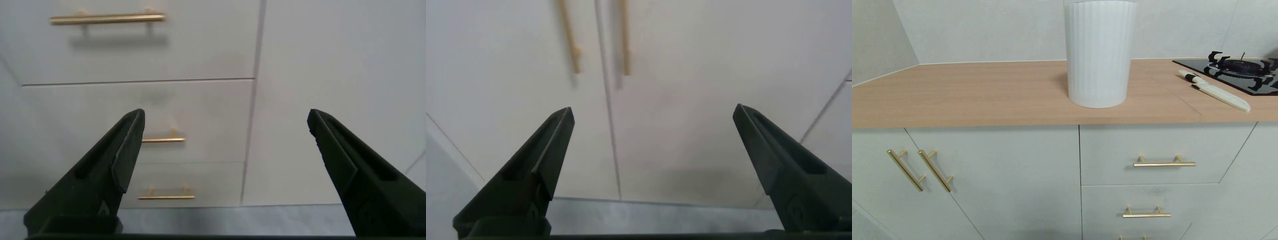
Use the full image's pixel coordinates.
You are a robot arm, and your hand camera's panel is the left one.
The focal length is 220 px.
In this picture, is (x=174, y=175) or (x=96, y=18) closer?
(x=96, y=18)

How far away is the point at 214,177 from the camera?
58.8cm

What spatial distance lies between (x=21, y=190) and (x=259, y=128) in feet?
2.448

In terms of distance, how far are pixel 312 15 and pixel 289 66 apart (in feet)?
0.266

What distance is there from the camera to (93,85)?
376mm

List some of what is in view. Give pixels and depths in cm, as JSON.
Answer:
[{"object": "drawer fronts", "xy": [160, 120], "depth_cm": 43.5}]

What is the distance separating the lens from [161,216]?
774 mm

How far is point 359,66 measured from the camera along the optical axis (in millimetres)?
353

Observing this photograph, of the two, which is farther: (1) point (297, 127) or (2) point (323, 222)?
(2) point (323, 222)

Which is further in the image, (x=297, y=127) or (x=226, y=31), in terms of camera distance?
(x=297, y=127)

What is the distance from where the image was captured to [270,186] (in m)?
0.628

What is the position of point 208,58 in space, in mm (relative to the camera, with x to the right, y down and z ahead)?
(-7, -95, 344)

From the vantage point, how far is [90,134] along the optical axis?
46.3cm

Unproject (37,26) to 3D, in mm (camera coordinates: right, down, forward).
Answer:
(-248, -132, 306)

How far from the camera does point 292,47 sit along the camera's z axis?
33.0 centimetres

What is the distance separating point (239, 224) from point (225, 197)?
0.140 meters

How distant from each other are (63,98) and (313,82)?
45.0cm

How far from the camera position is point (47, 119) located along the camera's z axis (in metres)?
0.433
